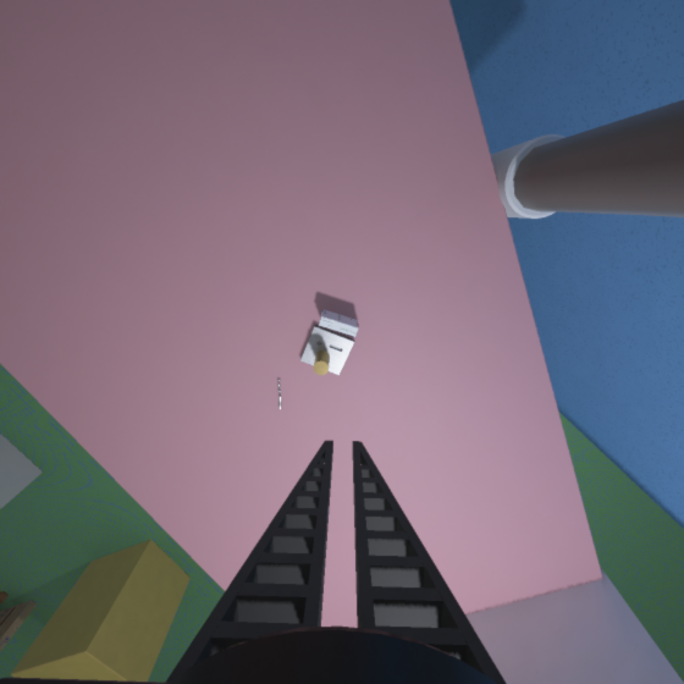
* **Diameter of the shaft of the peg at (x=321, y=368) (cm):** 2.2
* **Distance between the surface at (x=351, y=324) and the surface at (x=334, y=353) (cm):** 6.2
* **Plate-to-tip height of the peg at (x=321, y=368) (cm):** 3.7
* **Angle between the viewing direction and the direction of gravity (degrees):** 23
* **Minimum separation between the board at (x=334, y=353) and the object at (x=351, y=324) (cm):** 1.3
